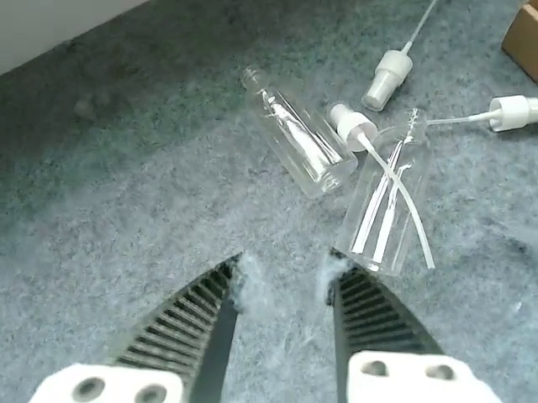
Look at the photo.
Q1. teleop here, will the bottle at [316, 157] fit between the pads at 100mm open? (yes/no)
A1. Yes.

